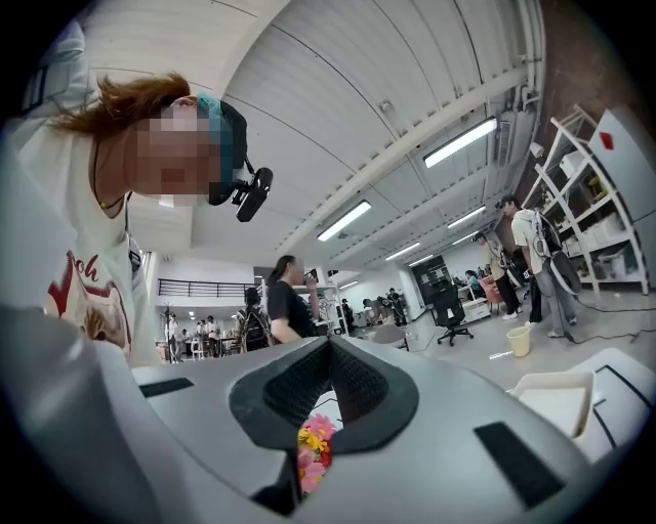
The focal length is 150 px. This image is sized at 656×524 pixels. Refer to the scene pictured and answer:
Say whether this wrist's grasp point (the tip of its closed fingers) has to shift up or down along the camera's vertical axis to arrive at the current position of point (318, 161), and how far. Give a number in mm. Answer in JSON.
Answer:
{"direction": "up", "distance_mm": 1384}

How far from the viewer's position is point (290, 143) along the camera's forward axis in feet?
5.071

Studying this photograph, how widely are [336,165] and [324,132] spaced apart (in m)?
0.526

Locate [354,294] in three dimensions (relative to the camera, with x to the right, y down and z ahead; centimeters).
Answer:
(81.6, 117.4, 521.4)

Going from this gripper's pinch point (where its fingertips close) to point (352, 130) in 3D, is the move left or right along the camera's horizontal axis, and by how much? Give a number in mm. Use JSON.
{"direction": "right", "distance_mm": 268}

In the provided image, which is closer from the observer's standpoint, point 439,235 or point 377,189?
point 377,189

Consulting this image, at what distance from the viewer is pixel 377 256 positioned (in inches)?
208.82

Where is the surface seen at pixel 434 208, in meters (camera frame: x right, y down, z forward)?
(2.490, -1.252, 3.215)

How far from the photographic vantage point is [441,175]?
2442 mm

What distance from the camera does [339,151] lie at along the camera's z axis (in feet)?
5.879

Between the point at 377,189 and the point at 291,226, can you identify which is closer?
the point at 377,189

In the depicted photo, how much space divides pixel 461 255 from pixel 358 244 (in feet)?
12.171

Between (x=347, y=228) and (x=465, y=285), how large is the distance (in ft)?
14.719

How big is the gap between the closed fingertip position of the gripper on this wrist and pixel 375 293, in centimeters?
531.9

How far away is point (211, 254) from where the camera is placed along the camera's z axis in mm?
3141

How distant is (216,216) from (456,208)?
594.0cm

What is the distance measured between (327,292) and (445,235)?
449.1 cm

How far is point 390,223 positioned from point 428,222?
1542 mm

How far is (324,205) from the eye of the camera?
2.631 meters

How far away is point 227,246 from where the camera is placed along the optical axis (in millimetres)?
3098

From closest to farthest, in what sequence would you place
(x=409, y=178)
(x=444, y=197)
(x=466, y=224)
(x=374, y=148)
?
(x=374, y=148), (x=409, y=178), (x=444, y=197), (x=466, y=224)

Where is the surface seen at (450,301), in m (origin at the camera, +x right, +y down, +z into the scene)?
(2.052, 0.707, 2.214)

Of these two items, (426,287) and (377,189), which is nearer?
(377,189)

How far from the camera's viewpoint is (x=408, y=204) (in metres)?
3.200

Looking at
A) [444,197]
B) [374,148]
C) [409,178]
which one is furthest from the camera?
[444,197]

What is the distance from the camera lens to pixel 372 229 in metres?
4.024

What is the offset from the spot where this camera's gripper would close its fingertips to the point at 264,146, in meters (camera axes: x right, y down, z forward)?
(-0.757, -1.380, 1.384)
